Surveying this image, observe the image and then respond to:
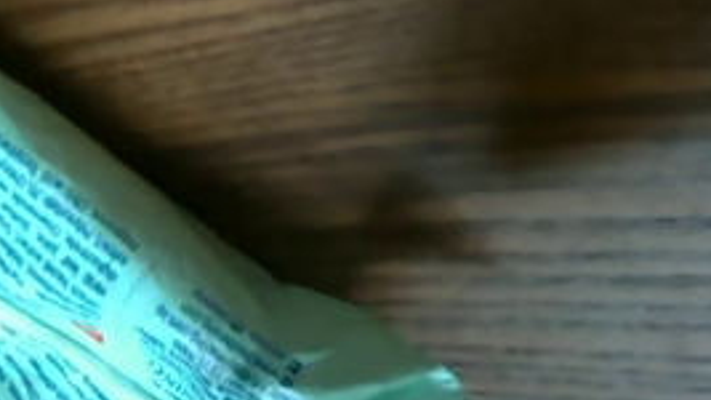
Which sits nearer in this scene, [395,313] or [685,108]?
[685,108]

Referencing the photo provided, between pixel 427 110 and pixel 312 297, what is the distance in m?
0.031

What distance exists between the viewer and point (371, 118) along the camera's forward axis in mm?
117

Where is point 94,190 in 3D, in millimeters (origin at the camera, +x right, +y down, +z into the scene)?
(-35, -1, 113)

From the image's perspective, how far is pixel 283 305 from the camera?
117mm

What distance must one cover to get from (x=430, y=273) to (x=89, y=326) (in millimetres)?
49

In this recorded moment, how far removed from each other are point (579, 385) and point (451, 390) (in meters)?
0.023

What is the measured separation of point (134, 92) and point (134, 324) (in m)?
0.037

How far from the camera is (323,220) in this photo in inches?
5.05

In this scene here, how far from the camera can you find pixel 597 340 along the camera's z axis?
0.122 metres

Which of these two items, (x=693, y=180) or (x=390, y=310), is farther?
(x=390, y=310)

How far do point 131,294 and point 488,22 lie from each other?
0.187 ft

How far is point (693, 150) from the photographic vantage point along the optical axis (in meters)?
0.104

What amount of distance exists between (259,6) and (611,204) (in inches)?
2.06

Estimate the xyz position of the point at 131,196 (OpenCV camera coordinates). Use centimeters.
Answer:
(-3.0, -0.1, 11.6)

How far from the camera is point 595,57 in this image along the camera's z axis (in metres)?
0.103

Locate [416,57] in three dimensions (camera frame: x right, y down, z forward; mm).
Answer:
(8, -18, 111)

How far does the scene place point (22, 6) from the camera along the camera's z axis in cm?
12.8

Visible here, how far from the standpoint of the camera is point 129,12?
122 mm

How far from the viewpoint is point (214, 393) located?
0.112 m
